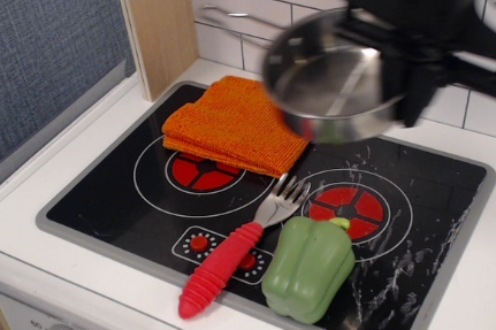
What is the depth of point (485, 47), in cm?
36.5
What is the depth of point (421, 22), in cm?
36.3
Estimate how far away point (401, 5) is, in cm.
38.0
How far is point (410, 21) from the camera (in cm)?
36.6
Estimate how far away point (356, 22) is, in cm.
39.7
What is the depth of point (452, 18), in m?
0.353
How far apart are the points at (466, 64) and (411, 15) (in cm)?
4.4
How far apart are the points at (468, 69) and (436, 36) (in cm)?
3.0
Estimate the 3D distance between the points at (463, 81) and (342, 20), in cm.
7.7
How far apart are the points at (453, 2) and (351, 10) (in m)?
0.068
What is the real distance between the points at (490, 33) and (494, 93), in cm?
3.2
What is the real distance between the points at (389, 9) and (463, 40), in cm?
4.3
